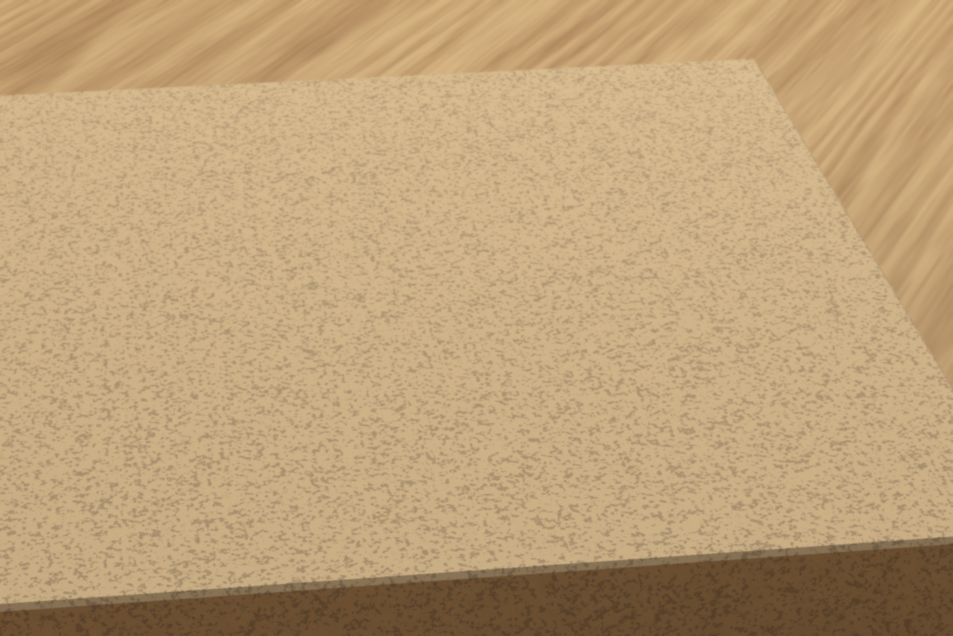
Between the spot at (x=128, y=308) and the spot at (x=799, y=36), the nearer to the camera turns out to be the spot at (x=128, y=308).
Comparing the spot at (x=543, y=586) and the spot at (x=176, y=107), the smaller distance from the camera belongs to the spot at (x=543, y=586).
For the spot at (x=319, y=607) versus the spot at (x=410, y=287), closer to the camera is the spot at (x=319, y=607).
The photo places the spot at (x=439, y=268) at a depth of 43.8 cm.
